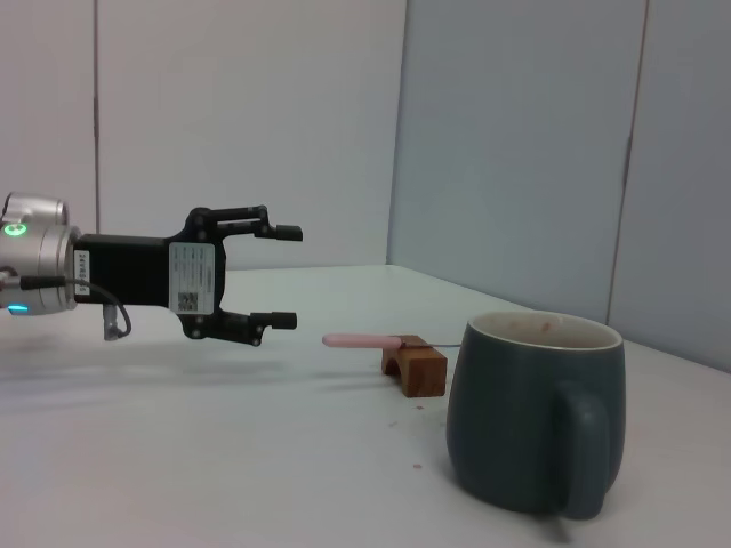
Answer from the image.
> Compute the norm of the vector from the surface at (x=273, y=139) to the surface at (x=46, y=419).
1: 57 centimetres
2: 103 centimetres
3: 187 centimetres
1
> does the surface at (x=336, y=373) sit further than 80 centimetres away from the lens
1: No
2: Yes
1
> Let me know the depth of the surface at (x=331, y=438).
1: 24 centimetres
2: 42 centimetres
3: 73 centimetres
2
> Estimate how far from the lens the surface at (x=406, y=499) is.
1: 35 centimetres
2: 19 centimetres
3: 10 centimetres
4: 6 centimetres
1
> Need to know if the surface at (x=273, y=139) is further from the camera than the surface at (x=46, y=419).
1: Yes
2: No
1
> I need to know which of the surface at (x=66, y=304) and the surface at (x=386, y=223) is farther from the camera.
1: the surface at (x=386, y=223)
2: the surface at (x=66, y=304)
1
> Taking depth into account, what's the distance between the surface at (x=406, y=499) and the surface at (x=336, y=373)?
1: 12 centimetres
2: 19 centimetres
2
